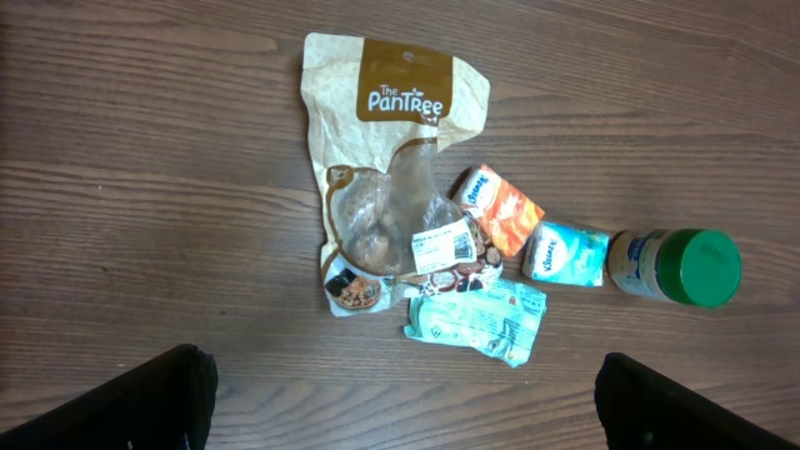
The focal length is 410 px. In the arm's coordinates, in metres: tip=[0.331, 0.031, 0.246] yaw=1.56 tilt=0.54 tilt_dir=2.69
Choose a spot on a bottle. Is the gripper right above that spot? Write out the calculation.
Bottle: pixel (670, 264)
Where the gripper would land: (325, 275)
Offset right in the picture ≈ 0.278 m
Offset up in the picture ≈ 0.010 m
Picture right, in the arm's axes = (cos(yaw), sin(yaw)) = (cos(1.56), sin(1.56)) = (0.011, 1.000)
Picture up, in the arm's axes = (-sin(yaw), cos(yaw)) = (-1.000, 0.011)
Move = offset right * picture right + offset up * picture up = 0.278 * (0.011, 1.000) + 0.010 * (-1.000, 0.011) = (-0.007, 0.278) m
Goal = tip + move = (0.331, 0.031) + (-0.007, 0.278) = (0.324, 0.309) m
Length of the move = sqrt((-0.007)^2 + 0.278^2) = 0.278 m
Lined up (within 0.02 m)? 0.278 >= 0.02, so no
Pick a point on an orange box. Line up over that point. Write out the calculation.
Orange box: pixel (506, 214)
Where the gripper would land: (325, 275)
Offset right in the picture ≈ 0.153 m
Offset up in the picture ≈ 0.052 m
Picture right, in the arm's axes = (cos(yaw), sin(yaw)) = (cos(1.56), sin(1.56)) = (0.011, 1.000)
Picture up, in the arm's axes = (-sin(yaw), cos(yaw)) = (-1.000, 0.011)
Move = offset right * picture right + offset up * picture up = 0.153 * (0.011, 1.000) + 0.052 * (-1.000, 0.011) = (-0.050, 0.154) m
Goal = tip + move = (0.331, 0.031) + (-0.050, 0.154) = (0.281, 0.185) m
Length of the move = sqrt((-0.050)^2 + 0.154^2) = 0.162 m
Lined up before the move (within 0.02 m)? 0.162 >= 0.02, so no
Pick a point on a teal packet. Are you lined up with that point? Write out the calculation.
Teal packet: pixel (568, 250)
Where the gripper would land: (325, 275)
Offset right in the picture ≈ 0.211 m
Offset up in the picture ≈ 0.020 m
Picture right, in the arm's axes = (cos(yaw), sin(yaw)) = (cos(1.56), sin(1.56)) = (0.011, 1.000)
Picture up, in the arm's axes = (-sin(yaw), cos(yaw)) = (-1.000, 0.011)
Move = offset right * picture right + offset up * picture up = 0.211 * (0.011, 1.000) + 0.020 * (-1.000, 0.011) = (-0.018, 0.211) m
Goal = tip + move = (0.331, 0.031) + (-0.018, 0.211) = (0.313, 0.242) m
Length of the move = sqrt((-0.018)^2 + 0.211^2) = 0.212 m
Lined up (within 0.02 m)? 0.212 >= 0.02, so no
